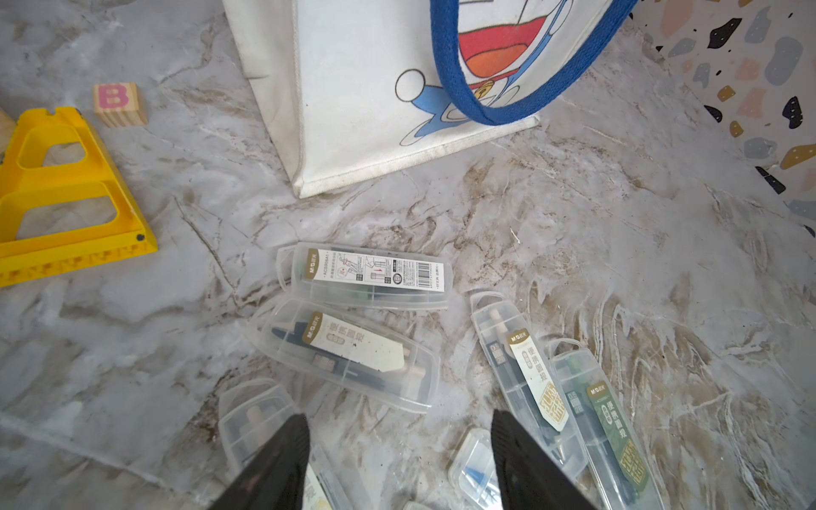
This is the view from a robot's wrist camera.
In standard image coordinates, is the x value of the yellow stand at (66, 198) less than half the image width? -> Yes.
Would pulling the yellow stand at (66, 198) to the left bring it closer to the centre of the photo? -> No.
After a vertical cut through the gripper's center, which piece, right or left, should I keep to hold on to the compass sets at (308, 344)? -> Left.
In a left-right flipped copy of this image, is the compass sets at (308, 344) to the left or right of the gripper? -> Right.
